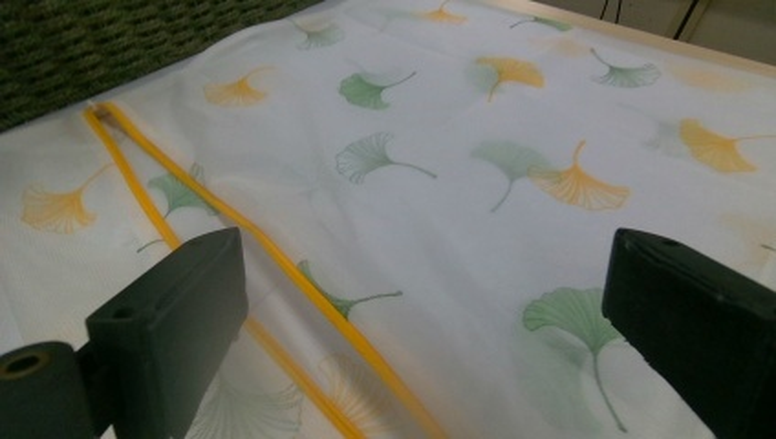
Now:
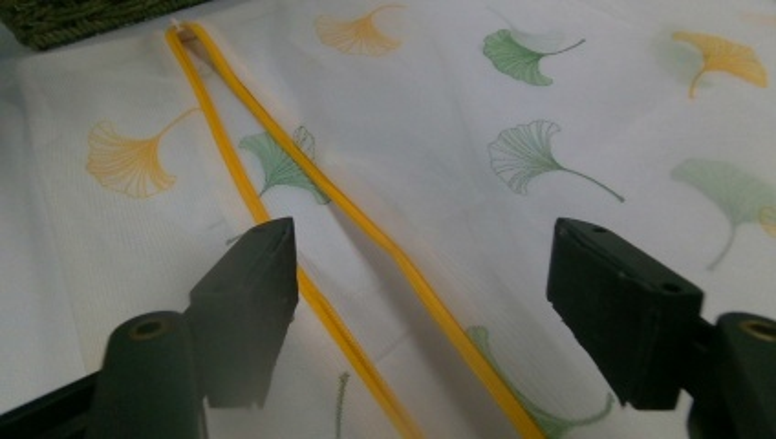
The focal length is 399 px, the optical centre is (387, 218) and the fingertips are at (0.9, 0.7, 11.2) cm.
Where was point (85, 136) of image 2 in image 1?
[19, 197]
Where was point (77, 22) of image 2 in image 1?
[8, 115]
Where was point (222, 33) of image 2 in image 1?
[131, 107]
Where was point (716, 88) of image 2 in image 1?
[507, 92]
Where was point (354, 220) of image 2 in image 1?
[235, 221]
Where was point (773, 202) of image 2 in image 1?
[538, 161]
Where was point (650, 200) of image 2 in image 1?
[455, 173]
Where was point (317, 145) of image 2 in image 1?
[206, 173]
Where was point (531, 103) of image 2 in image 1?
[373, 122]
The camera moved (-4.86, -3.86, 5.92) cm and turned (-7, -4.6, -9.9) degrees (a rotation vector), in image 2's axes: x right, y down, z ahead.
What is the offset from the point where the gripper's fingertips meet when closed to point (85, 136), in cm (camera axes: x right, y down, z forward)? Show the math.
In image 1: (19, 197)
Lens distortion: small
With the camera's turn undone = (19, 197) rotated by (7, 4.6, 9.9) degrees = (79, 93)
Shift in y = 93 - 136 = -43 px
Pixels from centre = 93 - 218 = -125 px
Depth = (focal length * move down - pixels from centre * move ahead) / shift = (399 * (-3.86) - (-125) * 5.92) / (-43) = (-1540.14 - (-740)) / (-43) = -800.14 / (-43) = 18.6 cm
Right of the camera = (x - centre x) * depth / focal length = (85 - 387) * 18.6 / 399 = -14.1 cm
Down from the camera = (y - centre y) * depth / focal length = (136 - 218) * 18.6 / 399 = -3.8 cm
Offset = (right, down, depth) - fingertips = (-14.1, -3.8, 18.6) - (0.9, 0.7, 11.2) = (-15.0, -4.5, 7.4) cm
Would the fingertips close on that exact spot? no
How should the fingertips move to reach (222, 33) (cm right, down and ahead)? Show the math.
In image 1: (131, 107)
Lens distortion: small
With the camera's turn undone = (131, 107) rotated by (7, 4.6, 9.9) degrees = (190, 18)
Shift in x = 190 - 222 = -32 px
Pixels from centre = 190 - 387 = -197 px
Depth = (focal length * move right - pixels from centre * move ahead) / shift = (399 * (-4.86) - (-197) * 5.92) / (-32) = (-1939.14 - (-1166.24)) / (-32) = -772.9 / (-32) = 24.2 cm
Right of the camera = (x - centre x) * depth / focal length = (222 - 387) * 24.2 / 399 = -10.0 cm
Down from the camera = (y - centre y) * depth / focal length = (33 - 218) * 24.2 / 399 = -11.2 cm
Offset = (right, down, depth) - fingertips = (-10.0, -11.2, 24.2) - (0.9, 0.7, 11.2) = (-10.9, -11.9, 13.0) cm
Would the fingertips close on that exact spot? no
